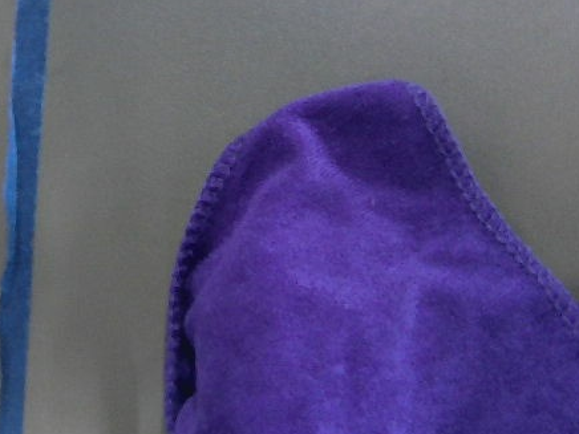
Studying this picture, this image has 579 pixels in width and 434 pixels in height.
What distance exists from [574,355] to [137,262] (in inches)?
4.92

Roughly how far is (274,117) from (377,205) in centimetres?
3.8

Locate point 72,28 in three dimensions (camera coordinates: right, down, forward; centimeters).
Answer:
(-6.5, -5.6, 18.0)

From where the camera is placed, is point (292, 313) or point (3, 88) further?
point (3, 88)

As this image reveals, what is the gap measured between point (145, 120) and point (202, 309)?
6.0cm

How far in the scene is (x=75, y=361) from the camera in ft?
0.589

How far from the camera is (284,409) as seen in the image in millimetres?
148

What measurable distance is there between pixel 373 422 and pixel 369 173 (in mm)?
68

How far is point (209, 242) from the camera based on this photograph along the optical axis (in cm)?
17.6

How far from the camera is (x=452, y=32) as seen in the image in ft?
0.618

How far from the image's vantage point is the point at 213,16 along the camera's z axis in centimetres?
18.3

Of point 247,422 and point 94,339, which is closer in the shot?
point 247,422

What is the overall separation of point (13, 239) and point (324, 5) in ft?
0.381

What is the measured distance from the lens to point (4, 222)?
0.585 feet

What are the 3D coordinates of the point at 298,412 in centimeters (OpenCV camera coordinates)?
(0.2, 4.7, 14.9)

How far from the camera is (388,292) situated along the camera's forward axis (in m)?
0.167

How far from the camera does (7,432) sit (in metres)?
0.178

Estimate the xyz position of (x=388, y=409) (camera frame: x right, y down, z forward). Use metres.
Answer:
(0.025, 0.049, 0.158)

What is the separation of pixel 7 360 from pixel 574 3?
0.660 feet

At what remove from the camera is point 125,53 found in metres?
0.182
